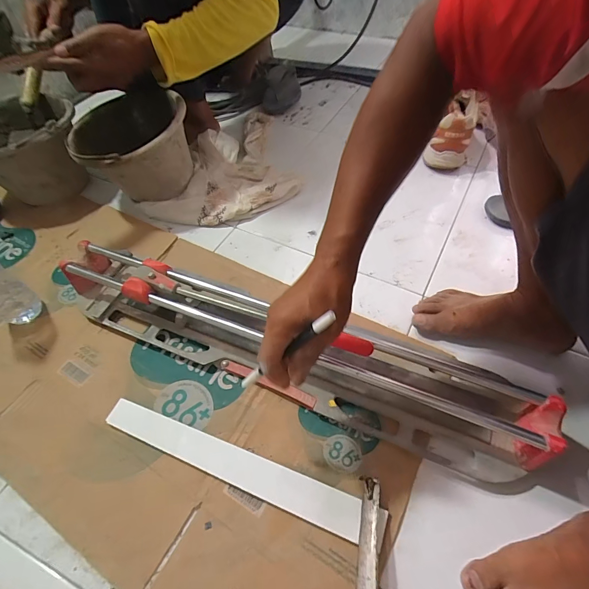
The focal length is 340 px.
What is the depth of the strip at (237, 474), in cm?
45.0
